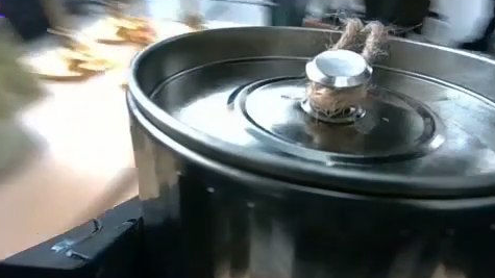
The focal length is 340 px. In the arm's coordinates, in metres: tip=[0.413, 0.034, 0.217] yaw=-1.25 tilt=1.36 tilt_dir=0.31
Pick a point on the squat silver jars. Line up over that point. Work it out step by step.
Squat silver jars: at (356, 149)
Where the gripper would land: (305, 200)
Offset right in the picture ≈ 0.008 m
Offset up in the picture ≈ -0.021 m (measured parallel to the ground, though from here the point appears above the landing spot)
Picture right, in the arm's axes = (cos(yaw), sin(yaw)) = (cos(-1.25), sin(-1.25)) = (0.315, -0.949)
Picture up, in the arm's axes = (-sin(yaw), cos(yaw)) = (0.949, 0.315)
Move = offset right × picture right + offset up × picture up = 0.008 × (0.315, -0.949) + (-0.021) × (0.949, 0.315) = (-0.017, -0.014) m
Goal = tip + move = (0.413, 0.034) + (-0.017, -0.014) = (0.396, 0.020) m
Length of the move = √((-0.017)² + (-0.014)²) = 0.022 m
Lined up before the move (within 0.02 m)? 0.022 ≥ 0.02, so no
